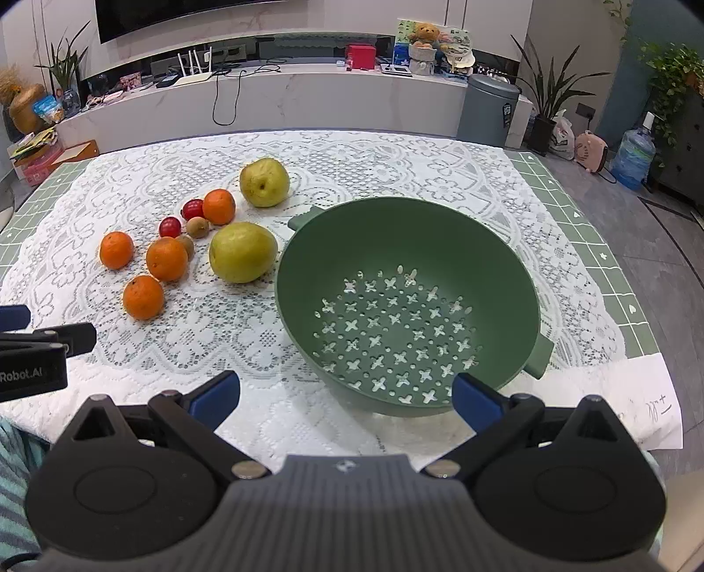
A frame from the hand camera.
Determine whether the surface at column 261, row 521 is positioned at a distance of less than 6.9 cm from the camera.
Options: No | Yes
Yes
How far off is the tilted green perforated plastic colander near column 502, row 249 from the surface at column 322, row 261?
Options: 29 cm | 16 cm
16 cm
camera to the tilted green perforated plastic colander near column 502, row 249 distance pls
Options: 117 cm | 71 cm | 26 cm | 43 cm
26 cm
For this image, is the surface at column 581, row 373 less than 20 cm away from the camera?
Options: Yes | No
No
How far does the surface at column 322, row 261 lie from the point of view of this shot?
Options: 6 cm | 10 cm | 29 cm | 17 cm
29 cm
Is the camera more than 50 cm away from the surface at column 158, row 312?
Options: No | Yes
No
Is the surface at column 169, row 179 farther from the camera than the surface at column 477, row 89?
Options: Yes | No
No
Along the viewing direction, how far away is the surface at column 571, row 92?
Options: 122 cm | 250 cm
122 cm
